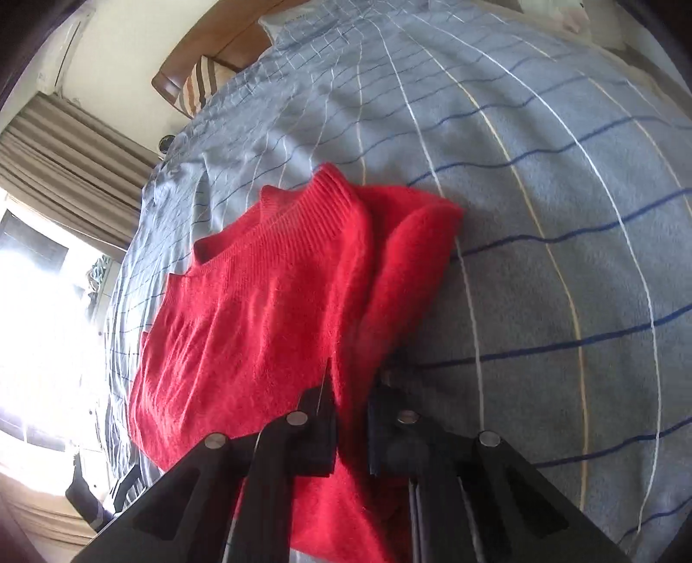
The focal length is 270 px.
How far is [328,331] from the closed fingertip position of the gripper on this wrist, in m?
0.023

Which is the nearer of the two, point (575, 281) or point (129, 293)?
point (575, 281)

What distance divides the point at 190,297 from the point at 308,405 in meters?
0.223

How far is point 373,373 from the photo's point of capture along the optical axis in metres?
0.097

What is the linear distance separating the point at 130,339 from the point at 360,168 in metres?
0.532

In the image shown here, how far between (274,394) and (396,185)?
0.139 m

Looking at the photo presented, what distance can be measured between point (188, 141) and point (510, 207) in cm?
120.8

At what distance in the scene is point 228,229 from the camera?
240mm

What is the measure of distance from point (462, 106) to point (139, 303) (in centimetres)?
59.6

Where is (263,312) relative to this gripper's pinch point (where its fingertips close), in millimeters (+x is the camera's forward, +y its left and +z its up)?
(32, 55, 27)

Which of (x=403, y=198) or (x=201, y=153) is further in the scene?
(x=201, y=153)

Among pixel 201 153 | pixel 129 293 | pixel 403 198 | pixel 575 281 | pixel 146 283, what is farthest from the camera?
pixel 201 153

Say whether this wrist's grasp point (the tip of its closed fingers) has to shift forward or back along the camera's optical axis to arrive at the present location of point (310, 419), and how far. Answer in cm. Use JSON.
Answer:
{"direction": "back", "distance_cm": 5.0}

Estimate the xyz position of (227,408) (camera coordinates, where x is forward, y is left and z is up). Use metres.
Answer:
(0.140, 0.074, -0.067)

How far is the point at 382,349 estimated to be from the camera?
0.102 m

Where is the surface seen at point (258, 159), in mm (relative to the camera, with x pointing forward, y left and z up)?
(284, 112, 170)

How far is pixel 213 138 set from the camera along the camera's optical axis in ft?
2.031

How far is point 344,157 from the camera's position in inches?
7.33

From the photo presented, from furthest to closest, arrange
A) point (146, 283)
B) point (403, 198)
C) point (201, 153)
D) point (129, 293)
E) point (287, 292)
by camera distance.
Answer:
point (201, 153)
point (129, 293)
point (146, 283)
point (287, 292)
point (403, 198)

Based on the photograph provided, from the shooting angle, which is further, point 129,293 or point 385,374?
point 129,293

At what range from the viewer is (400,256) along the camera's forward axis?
0.110 m

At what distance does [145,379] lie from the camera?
0.224 meters

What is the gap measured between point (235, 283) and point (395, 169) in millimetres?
144

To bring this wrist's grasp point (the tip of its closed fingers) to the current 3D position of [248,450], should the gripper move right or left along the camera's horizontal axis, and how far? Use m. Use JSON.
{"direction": "left", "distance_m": 0.032}

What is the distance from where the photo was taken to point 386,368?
0.400 ft

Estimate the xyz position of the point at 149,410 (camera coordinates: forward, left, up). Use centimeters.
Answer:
(19.4, 20.1, -11.4)

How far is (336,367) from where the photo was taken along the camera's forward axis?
0.096m
